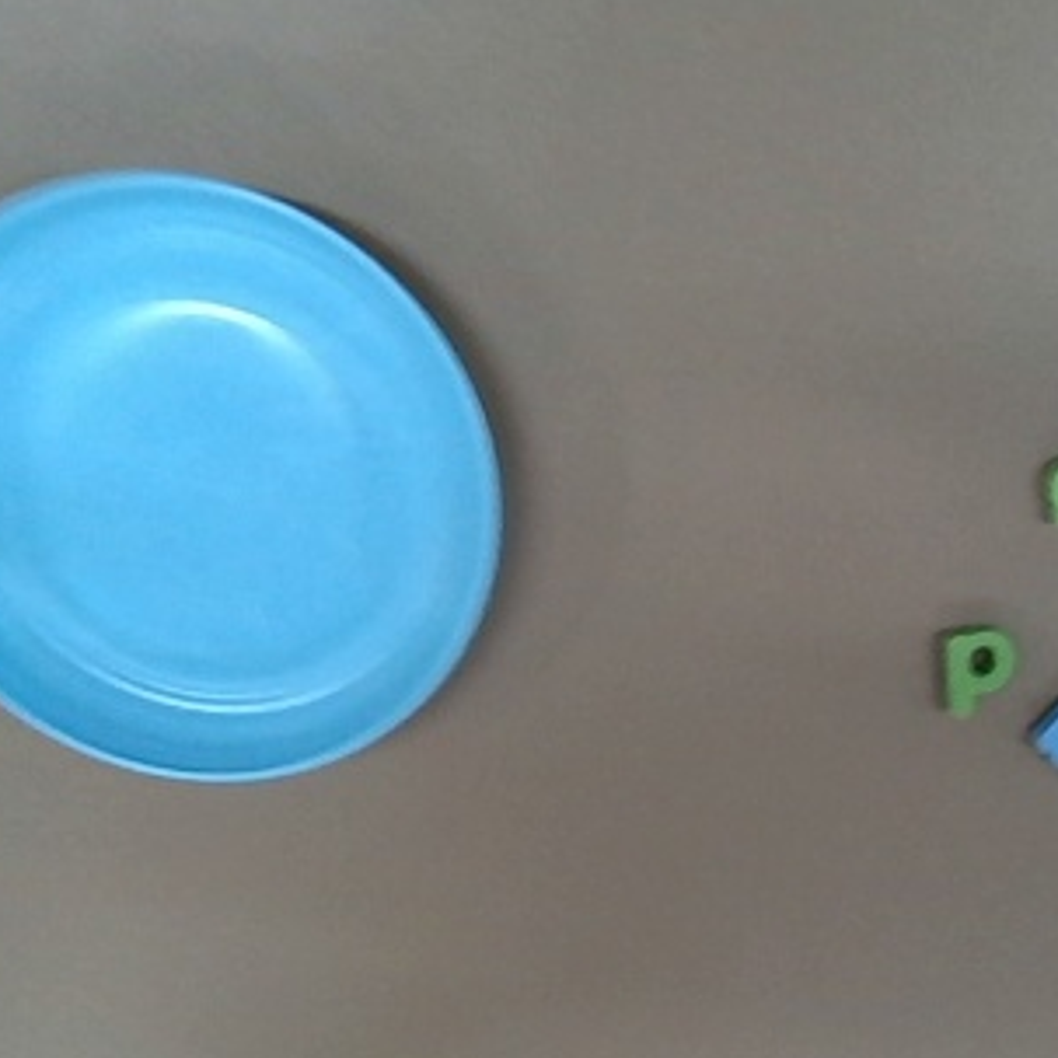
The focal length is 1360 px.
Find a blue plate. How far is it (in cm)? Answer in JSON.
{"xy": [190, 501], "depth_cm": 45.6}
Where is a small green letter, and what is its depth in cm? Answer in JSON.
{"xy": [979, 658], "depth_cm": 49.5}
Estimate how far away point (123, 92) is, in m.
0.41
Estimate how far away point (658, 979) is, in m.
0.54
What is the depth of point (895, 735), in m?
0.51
